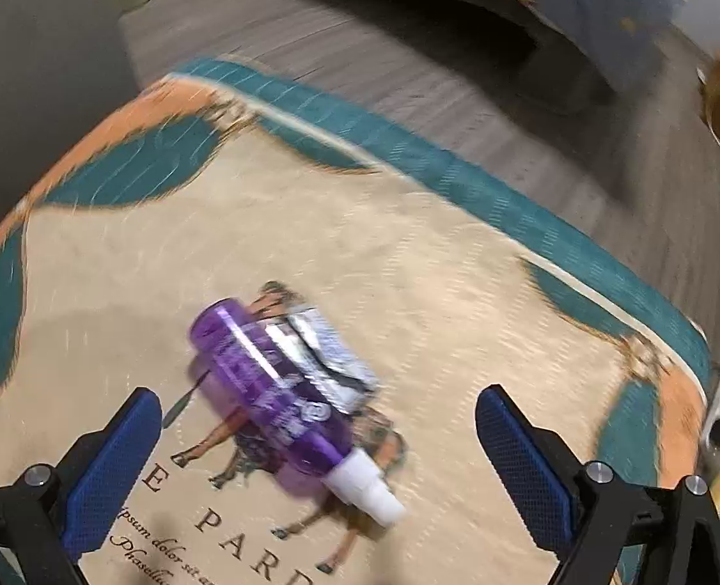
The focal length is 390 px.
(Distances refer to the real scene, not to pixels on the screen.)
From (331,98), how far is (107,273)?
0.640 feet

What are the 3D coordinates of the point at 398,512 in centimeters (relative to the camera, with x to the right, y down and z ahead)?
(1.9, 9.5, 15.1)

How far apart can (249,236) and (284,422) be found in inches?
4.48

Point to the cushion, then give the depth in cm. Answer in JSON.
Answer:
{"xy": [450, 261], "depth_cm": 22.3}

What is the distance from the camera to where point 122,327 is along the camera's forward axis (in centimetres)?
18.5

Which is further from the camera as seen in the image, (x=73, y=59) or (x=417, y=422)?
(x=73, y=59)

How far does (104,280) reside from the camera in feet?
0.636

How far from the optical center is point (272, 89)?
0.849ft

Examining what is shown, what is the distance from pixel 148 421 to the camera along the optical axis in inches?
3.68

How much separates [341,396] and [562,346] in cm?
13.2

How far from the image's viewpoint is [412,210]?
0.233 metres

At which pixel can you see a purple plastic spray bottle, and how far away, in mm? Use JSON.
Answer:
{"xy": [282, 396], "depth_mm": 155}

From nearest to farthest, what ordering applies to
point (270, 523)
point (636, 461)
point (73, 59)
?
point (270, 523) < point (636, 461) < point (73, 59)

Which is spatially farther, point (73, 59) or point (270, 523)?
point (73, 59)

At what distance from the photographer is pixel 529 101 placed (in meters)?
0.713

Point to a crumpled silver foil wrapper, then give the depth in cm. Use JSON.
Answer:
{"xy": [326, 356], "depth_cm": 18.1}

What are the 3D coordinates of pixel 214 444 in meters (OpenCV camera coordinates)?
(-0.068, 0.073, 0.170)

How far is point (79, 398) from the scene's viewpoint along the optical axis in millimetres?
164

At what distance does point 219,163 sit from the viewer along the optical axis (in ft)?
0.778

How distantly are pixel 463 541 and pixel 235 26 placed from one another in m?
0.986
